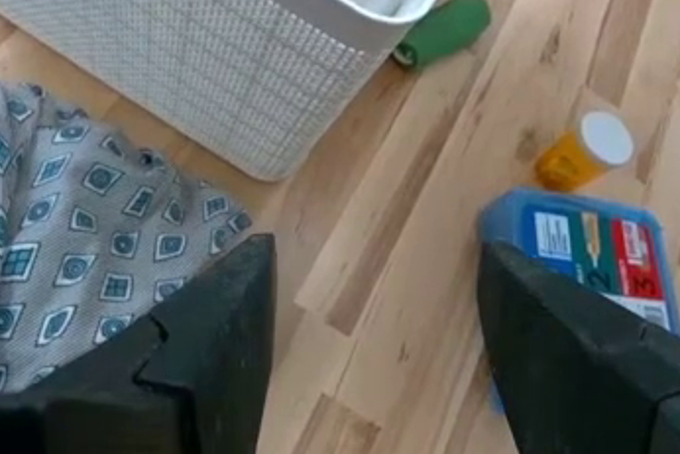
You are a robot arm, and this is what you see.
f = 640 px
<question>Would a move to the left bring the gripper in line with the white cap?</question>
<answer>no</answer>
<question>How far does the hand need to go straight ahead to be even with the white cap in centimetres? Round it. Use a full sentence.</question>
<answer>Projected onto the approach axis, the distance from the fingertips to the white cap comes to 36 centimeters.</answer>
